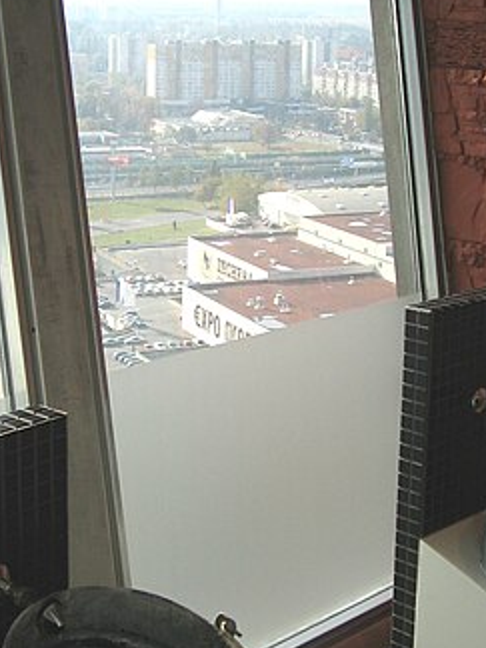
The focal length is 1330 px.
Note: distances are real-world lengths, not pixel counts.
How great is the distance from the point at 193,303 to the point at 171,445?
13.6 inches

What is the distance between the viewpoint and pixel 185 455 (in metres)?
3.22

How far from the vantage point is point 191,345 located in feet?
10.5

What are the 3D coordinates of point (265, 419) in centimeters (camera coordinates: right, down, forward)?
(6, 25, 346)

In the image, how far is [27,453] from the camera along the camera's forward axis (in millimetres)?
2122

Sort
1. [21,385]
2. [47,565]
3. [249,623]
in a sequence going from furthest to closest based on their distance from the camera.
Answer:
[249,623] → [21,385] → [47,565]

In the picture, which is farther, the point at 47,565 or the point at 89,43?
the point at 89,43

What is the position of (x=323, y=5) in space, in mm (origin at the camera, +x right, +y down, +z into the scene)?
(216, -861, 3571)

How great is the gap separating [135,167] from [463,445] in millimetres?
979

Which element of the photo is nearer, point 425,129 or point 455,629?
point 455,629

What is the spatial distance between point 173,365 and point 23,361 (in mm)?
495

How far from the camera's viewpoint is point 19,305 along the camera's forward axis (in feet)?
9.02

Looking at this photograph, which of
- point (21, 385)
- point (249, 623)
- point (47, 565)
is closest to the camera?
point (47, 565)

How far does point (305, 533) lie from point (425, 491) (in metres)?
0.79

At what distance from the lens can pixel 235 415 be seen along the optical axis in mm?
3358

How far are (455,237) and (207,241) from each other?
3.30 feet

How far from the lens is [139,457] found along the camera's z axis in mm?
3096

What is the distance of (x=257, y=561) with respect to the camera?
3490 millimetres

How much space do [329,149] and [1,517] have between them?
1853 millimetres

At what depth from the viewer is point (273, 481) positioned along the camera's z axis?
3.52 m

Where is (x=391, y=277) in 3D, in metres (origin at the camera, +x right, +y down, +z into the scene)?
(0.43, -0.14, 3.90)

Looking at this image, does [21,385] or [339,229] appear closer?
[21,385]

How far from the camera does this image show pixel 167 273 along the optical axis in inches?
124
